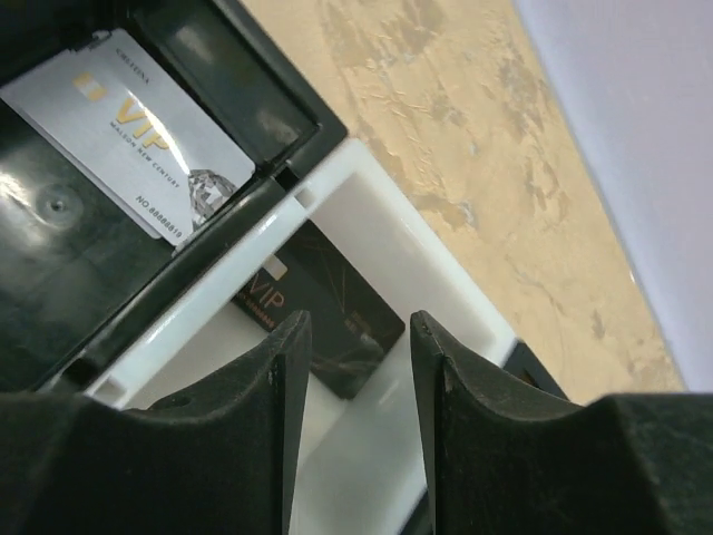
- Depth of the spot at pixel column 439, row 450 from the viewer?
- Roughly 96 millimetres.
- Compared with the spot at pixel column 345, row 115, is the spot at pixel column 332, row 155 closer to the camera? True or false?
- True.
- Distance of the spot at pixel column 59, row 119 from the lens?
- Roughly 182 millimetres.
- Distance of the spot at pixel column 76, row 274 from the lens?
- Roughly 188 millimetres.
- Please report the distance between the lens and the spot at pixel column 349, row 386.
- Roughly 233 millimetres.
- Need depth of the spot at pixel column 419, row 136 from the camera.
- Roughly 286 millimetres.
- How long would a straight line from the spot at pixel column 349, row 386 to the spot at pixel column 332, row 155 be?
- Roughly 124 millimetres.
